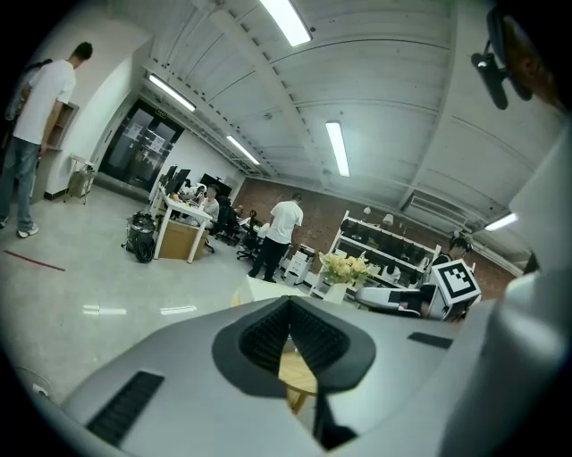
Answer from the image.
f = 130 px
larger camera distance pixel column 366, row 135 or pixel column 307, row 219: Pixel column 307, row 219.
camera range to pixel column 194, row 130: 10.1 feet.
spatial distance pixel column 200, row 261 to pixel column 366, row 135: 10.8 feet.
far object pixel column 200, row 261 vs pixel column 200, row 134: Pixel column 200, row 134.
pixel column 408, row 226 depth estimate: 8.1 feet.
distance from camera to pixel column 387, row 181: 7.8 feet.
